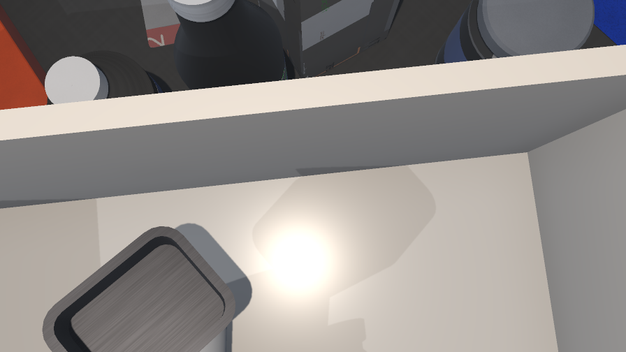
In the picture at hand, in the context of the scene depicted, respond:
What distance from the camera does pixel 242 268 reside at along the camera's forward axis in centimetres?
43.5

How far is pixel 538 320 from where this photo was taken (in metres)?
0.430

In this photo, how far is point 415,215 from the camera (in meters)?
0.440

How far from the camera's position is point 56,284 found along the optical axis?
43.3cm

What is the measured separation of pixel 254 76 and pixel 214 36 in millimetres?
48

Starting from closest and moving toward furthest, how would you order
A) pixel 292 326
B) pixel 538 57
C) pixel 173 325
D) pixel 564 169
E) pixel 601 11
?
pixel 538 57 → pixel 173 325 → pixel 564 169 → pixel 292 326 → pixel 601 11

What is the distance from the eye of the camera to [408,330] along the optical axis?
0.429 m

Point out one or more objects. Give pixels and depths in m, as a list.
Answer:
- tray (144, 302): 0.350 m

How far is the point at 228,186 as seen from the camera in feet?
1.450

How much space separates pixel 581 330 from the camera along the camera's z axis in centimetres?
38.6

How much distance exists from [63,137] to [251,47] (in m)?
0.099

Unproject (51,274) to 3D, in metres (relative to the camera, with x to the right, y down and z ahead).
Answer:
(-0.197, 0.074, 0.434)

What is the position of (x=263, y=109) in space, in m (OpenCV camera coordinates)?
(-0.019, -0.026, 0.228)

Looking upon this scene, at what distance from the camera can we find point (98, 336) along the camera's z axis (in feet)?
1.117

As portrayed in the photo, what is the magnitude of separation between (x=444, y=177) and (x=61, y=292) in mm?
303

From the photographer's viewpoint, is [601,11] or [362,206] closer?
[362,206]

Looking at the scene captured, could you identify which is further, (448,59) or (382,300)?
(382,300)

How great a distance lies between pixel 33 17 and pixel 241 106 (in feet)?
1.053
